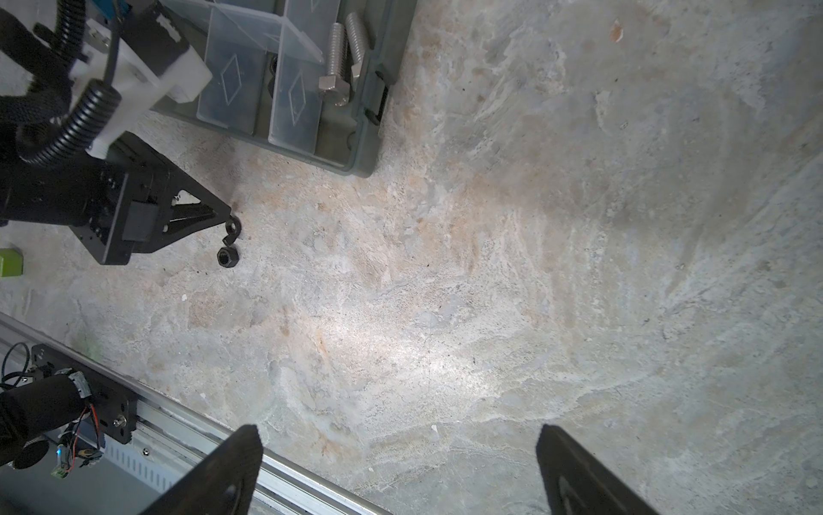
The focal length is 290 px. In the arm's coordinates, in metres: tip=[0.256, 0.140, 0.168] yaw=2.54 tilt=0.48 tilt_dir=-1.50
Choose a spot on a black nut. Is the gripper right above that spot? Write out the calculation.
Black nut: at (232, 228)
Where the gripper would land: (451, 321)
Gap right in the image ≈ -0.225 m
Gap up in the image ≈ 0.077 m
Image right, in the arm's axes = (cos(yaw), sin(yaw)) = (cos(2.54), sin(2.54)) = (-0.824, 0.566)
Image up, in the arm's axes = (-sin(yaw), cos(yaw)) = (-0.566, -0.824)
Move = gap right · image right + gap up · image up = -0.225 · (-0.824, 0.566) + 0.077 · (-0.566, -0.824) = (0.142, -0.191) m
New position = tip + move = (0.256, 0.140) + (0.142, -0.191) = (0.398, -0.051) m
Length of the move = √(0.142² + (-0.191)²) = 0.238 m
Lined up (within 0.02 m)? 0.238 ≥ 0.02, so no
